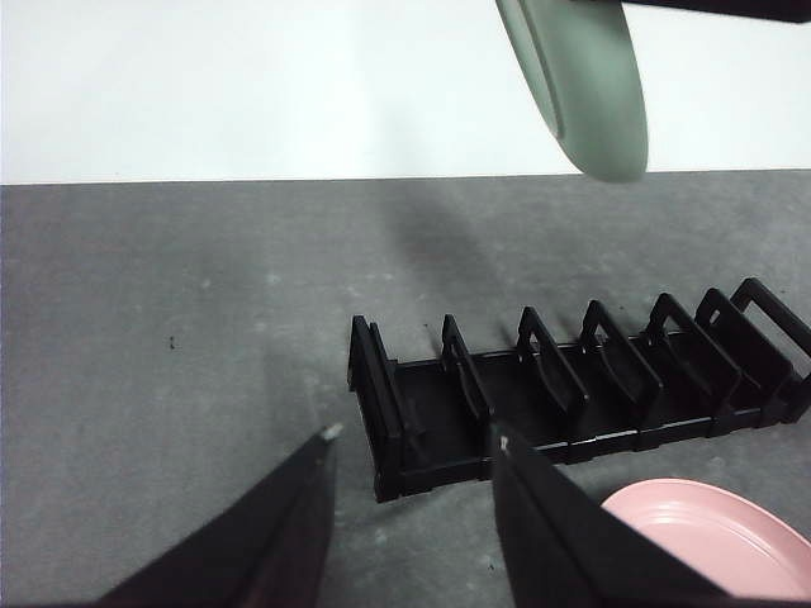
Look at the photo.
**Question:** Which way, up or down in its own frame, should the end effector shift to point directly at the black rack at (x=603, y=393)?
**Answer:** Down

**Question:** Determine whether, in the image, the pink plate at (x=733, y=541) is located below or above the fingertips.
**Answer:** Below

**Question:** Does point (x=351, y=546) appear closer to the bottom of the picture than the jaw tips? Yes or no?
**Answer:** Yes

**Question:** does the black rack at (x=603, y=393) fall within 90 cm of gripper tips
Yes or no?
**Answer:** Yes

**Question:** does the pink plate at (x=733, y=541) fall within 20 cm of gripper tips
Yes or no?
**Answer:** No

